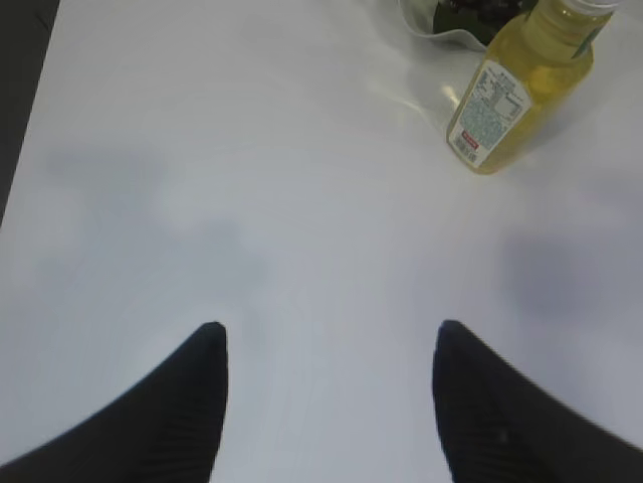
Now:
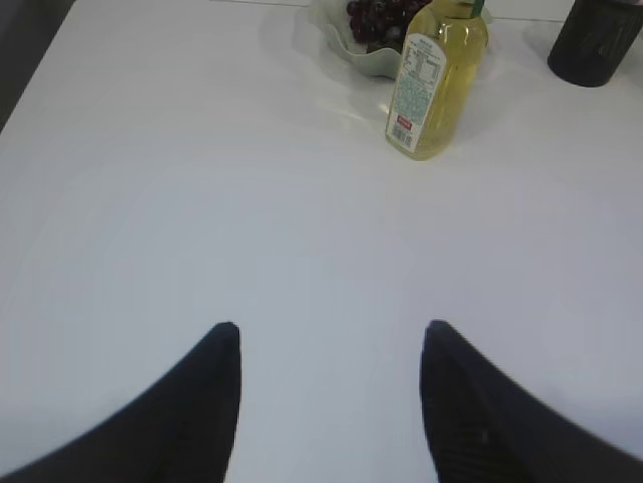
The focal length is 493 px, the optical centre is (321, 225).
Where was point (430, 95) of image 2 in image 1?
[505, 128]
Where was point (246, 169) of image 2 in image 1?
[285, 184]
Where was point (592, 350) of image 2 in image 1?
[631, 427]
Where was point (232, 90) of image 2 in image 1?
[271, 64]
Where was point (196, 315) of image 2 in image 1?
[234, 366]
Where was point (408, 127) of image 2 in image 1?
[474, 146]
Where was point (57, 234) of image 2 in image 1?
[97, 266]
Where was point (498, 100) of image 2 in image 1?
[595, 79]
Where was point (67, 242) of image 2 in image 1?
[107, 275]
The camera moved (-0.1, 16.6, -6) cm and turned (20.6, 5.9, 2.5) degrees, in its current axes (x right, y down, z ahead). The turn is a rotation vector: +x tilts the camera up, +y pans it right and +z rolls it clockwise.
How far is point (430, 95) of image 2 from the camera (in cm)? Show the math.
Match in image 1: (505, 128)
Lens distortion: small
Without the rotation = (505, 128) rotated by (-20.6, -5.9, -2.5) degrees = (447, 301)
Parallax in y = 301 - 95 = 206 px
Pixels from centre = 301 - 225 = 76 px
Depth = (focal length × move down - pixels from centre × move ahead) / parallax = (493 × 16.6 - 76 × (-6)) / 206 = (8183.8 - (-456)) / 206 = 8639.8 / 206 = 41.9 cm
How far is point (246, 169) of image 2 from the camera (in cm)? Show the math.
Match in image 1: (285, 184)
Lens distortion: small
Without the rotation = (285, 184) rotated by (-20.6, -5.9, -2.5) degrees = (233, 369)
Parallax in y = 369 - 169 = 200 px
Pixels from centre = 369 - 225 = 144 px
Depth = (focal length × move down - pixels from centre × move ahead) / parallax = (493 × 16.6 - 144 × (-6)) / 200 = (8183.8 - (-864)) / 200 = 9047.8 / 200 = 45.2 cm
